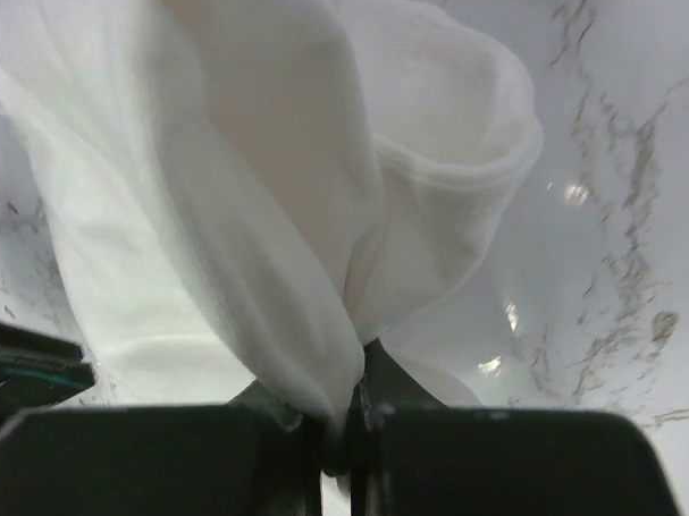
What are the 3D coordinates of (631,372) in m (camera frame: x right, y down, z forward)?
(0.112, 0.045, 0.170)

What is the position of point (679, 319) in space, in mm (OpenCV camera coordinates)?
(120, 22, 157)

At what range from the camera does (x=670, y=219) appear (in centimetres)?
14.7

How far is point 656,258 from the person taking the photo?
15.2 centimetres

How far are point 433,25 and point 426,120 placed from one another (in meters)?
0.032

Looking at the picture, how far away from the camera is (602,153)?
0.146 meters

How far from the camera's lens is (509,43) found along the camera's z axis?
5.67 inches

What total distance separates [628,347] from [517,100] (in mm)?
103

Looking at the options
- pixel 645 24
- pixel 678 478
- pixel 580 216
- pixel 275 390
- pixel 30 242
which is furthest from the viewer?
pixel 30 242

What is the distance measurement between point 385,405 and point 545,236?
11.5 cm

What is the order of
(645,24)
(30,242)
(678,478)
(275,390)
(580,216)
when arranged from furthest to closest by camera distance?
(30,242)
(678,478)
(580,216)
(645,24)
(275,390)

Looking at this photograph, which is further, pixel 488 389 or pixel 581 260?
pixel 488 389

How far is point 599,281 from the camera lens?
162mm

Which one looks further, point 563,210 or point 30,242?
point 30,242

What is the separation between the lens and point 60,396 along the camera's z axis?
231 millimetres

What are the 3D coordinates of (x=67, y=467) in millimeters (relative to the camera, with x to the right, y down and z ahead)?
(-20, 15, 32)

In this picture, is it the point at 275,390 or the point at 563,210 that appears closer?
the point at 275,390

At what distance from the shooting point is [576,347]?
17.5 centimetres

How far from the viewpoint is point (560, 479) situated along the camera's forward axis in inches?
1.23

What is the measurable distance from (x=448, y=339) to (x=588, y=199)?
8.0cm

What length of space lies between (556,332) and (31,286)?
1.029 ft

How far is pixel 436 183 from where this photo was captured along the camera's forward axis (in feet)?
0.465

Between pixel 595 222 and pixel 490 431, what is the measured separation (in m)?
0.146
